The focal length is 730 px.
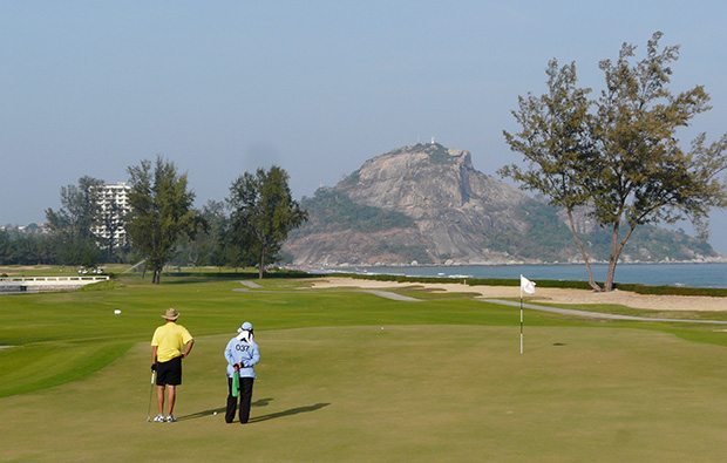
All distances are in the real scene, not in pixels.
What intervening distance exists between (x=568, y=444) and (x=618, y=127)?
218 feet

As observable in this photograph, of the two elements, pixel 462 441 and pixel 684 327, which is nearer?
pixel 462 441

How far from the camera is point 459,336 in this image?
101ft

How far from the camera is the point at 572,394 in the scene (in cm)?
1795

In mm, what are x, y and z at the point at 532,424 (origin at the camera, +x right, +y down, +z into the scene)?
(3333, 3806, 14398)

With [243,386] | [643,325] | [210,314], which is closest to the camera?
[243,386]

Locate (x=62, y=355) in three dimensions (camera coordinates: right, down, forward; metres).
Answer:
(-10.83, 4.47, 26.34)

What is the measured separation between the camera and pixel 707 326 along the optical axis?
42.4 meters

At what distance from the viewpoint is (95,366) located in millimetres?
23922

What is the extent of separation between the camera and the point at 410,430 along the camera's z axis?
46.6 feet

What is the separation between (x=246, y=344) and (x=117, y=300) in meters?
59.7

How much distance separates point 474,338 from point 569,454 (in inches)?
729

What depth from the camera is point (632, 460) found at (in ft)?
37.6

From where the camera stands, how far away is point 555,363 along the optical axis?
2300 cm

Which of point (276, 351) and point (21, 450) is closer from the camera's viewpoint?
point (21, 450)

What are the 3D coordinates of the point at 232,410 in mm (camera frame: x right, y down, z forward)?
(-2806, 3851, 15711)

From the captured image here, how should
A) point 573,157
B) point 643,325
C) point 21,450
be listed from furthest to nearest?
point 573,157
point 643,325
point 21,450

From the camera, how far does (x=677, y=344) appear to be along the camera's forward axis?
1088 inches

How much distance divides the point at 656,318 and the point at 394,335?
27460 millimetres

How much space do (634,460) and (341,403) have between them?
7.77 metres

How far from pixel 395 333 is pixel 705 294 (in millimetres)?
50692

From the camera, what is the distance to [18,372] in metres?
23.6

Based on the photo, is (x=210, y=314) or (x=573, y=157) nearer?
(x=210, y=314)
